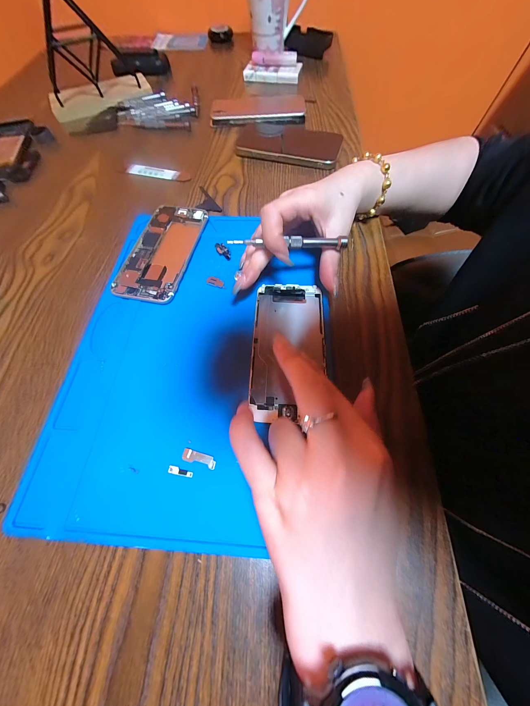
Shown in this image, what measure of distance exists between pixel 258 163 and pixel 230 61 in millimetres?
424

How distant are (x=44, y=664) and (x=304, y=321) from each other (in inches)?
10.86

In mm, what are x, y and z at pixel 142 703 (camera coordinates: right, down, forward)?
(-66, 189, 125)

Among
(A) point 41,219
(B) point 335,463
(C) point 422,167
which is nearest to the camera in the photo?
(B) point 335,463

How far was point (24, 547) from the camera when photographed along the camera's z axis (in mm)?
156

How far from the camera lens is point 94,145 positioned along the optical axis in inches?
14.40

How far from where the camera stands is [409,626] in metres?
0.134

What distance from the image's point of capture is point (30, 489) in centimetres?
16.9

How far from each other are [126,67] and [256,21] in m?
0.270

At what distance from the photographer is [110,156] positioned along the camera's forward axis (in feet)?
1.157

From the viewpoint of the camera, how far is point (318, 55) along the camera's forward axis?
0.488 metres

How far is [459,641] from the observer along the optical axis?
13.1cm

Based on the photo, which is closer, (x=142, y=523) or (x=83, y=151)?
(x=142, y=523)

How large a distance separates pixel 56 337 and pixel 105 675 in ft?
0.799

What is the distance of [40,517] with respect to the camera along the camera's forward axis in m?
0.160

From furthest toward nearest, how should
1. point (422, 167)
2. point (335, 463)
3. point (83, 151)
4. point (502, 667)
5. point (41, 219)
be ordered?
1. point (83, 151)
2. point (41, 219)
3. point (422, 167)
4. point (502, 667)
5. point (335, 463)

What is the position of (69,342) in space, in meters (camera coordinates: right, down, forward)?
(-0.185, -0.010, 0.220)

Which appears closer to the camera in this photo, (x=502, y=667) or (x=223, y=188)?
(x=502, y=667)

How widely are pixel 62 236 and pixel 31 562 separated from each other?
32.2cm

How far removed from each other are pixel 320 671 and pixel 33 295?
0.358 meters

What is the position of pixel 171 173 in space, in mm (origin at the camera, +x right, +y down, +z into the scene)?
(-132, -254, 328)

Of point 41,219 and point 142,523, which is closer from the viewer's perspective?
point 142,523

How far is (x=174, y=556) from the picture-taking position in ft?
0.493
